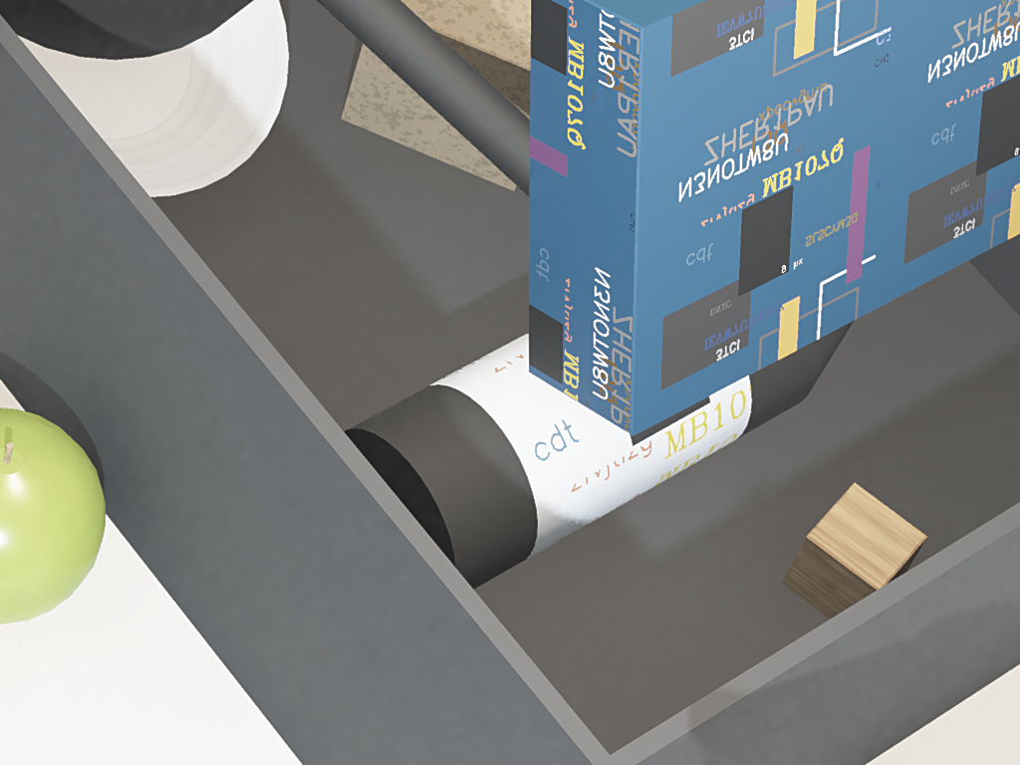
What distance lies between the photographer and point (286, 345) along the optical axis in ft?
4.717

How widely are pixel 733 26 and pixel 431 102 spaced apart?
0.161 m

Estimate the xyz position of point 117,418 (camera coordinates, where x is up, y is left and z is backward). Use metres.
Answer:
(-0.013, 0.145, -1.333)

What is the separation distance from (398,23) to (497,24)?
0.099m

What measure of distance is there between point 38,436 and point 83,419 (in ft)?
0.175

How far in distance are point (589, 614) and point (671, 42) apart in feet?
0.864

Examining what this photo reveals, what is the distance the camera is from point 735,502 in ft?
4.734

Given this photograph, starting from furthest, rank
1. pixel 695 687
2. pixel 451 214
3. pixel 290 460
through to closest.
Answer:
1. pixel 451 214
2. pixel 695 687
3. pixel 290 460

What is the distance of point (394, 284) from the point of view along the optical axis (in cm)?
146.7

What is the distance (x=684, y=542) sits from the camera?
1.426 m

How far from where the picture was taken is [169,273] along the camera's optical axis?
125.0 centimetres

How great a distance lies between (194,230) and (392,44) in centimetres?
14.1

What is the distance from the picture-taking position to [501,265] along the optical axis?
1485 mm

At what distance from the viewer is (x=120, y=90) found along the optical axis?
1455 mm

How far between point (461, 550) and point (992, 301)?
0.317 metres

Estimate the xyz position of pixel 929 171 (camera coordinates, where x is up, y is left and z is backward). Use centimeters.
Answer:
(8.0, -16.0, -137.3)

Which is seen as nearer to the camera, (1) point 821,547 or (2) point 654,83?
(2) point 654,83

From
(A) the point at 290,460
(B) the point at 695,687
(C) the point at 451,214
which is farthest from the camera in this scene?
(C) the point at 451,214

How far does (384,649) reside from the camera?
1.242 metres

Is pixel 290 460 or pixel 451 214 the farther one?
pixel 451 214

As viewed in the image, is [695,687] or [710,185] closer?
[710,185]

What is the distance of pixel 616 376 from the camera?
1308 mm

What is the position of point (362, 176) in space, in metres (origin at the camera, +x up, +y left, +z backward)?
(0.085, 0.061, -1.495)
